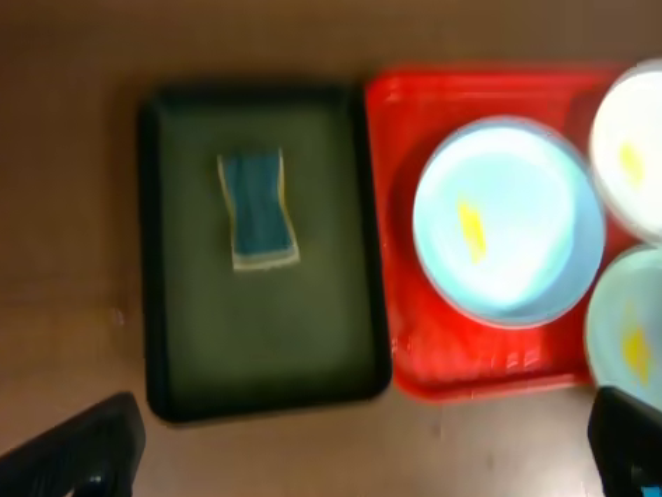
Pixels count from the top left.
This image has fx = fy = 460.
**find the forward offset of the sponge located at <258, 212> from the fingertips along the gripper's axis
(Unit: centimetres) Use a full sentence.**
Depth-wise, along the approach, the sponge located at <258, 212> lies in front of the fingers by 28.4 centimetres.

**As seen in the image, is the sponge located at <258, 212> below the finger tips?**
No.

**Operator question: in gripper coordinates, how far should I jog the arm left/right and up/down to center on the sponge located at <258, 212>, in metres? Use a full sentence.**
The gripper should go 0.093 metres to the left and 0.064 metres down.

